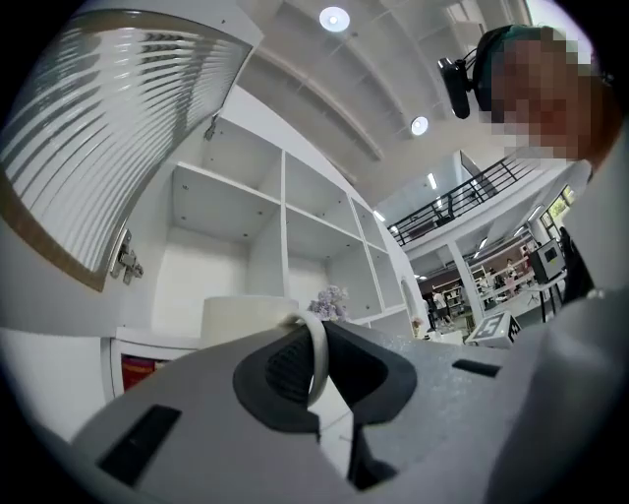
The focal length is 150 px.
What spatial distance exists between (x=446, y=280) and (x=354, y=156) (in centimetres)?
602.0

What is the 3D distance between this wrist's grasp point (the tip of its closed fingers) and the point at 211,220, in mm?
437

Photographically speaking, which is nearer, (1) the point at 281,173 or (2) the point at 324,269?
(1) the point at 281,173

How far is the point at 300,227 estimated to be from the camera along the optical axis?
481mm

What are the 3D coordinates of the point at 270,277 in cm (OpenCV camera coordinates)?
(-10.6, 6.3, 33.4)

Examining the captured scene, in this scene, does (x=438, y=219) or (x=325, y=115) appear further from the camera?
(x=438, y=219)

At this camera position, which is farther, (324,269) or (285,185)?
(324,269)

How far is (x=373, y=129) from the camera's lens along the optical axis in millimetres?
3410

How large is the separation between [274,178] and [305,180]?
22.0cm

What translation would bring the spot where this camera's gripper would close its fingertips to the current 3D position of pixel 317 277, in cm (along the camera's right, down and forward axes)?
(0.0, 7.4, 58.8)

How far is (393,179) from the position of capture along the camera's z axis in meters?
4.45

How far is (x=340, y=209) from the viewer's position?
2.540 ft

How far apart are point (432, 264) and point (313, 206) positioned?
6.04 metres

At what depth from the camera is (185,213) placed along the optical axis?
0.33 m

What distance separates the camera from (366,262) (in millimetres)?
596

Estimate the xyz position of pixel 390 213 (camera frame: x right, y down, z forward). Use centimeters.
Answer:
(290.8, -145.6, 535.4)

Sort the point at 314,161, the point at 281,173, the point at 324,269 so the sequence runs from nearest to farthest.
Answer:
the point at 281,173
the point at 324,269
the point at 314,161

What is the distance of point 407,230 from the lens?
404.1 centimetres

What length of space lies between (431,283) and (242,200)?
288.91 inches

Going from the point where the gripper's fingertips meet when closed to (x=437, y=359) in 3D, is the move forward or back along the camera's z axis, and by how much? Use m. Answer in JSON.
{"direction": "back", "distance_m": 0.067}

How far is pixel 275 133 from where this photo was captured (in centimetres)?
106.5

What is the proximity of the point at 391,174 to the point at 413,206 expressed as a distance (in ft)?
5.03

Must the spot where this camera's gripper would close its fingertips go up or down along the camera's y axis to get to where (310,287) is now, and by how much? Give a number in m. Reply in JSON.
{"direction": "down", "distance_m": 0.113}

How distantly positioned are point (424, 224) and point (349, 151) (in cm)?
315.3

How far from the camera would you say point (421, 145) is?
11.539 ft

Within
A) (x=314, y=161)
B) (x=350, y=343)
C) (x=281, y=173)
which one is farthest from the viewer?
(x=314, y=161)

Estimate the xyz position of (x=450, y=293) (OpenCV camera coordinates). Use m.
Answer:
(5.393, 1.750, 4.621)
